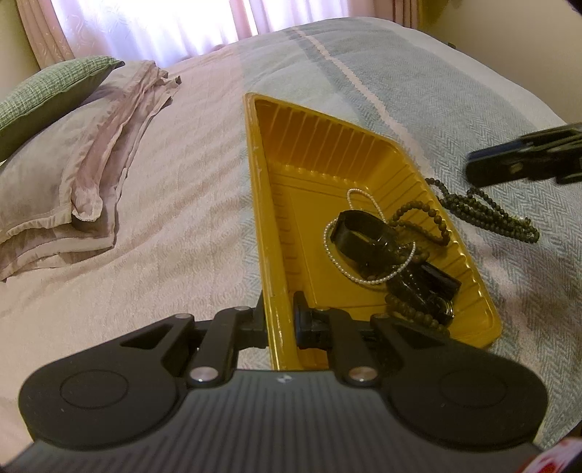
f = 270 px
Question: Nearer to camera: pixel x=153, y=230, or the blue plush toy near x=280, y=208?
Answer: No blue plush toy in view

Question: What distance is pixel x=497, y=242 from the camera at?
Answer: About 253 millimetres

Question: Give a pixel on a grey pillow, and its distance along the optical axis in mm.
Answer: x=73, y=174, 313 millimetres

Question: For pixel x=354, y=450 and pixel x=369, y=19, whose distance to the camera is larger?
Answer: Pixel x=369, y=19

Question: Taking 200 millimetres as the threshold, is the blue-grey blanket near x=454, y=108 beyond it from the camera?
Answer: Yes

